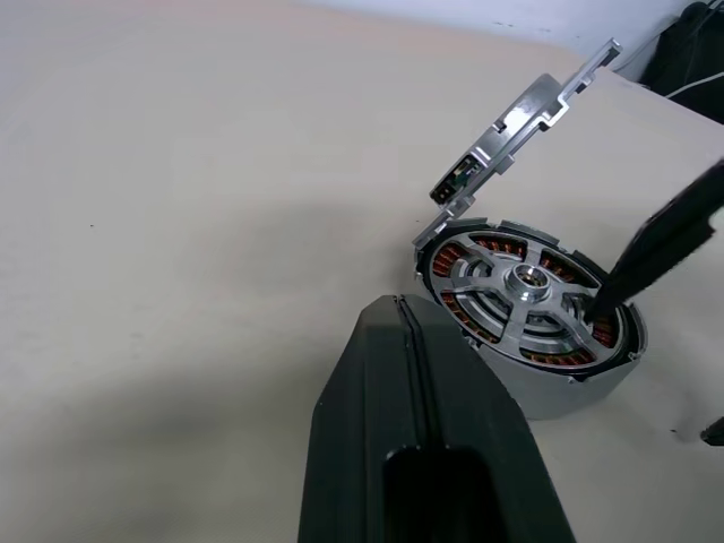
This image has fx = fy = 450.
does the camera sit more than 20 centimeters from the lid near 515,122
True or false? false
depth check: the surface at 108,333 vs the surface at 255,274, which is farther surface at 255,274
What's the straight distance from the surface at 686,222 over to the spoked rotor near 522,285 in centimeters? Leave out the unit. 5.8
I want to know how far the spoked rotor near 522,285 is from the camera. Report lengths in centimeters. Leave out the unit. 17.2
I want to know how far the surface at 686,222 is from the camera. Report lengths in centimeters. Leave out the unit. 14.8
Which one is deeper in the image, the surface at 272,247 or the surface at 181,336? surface at 272,247
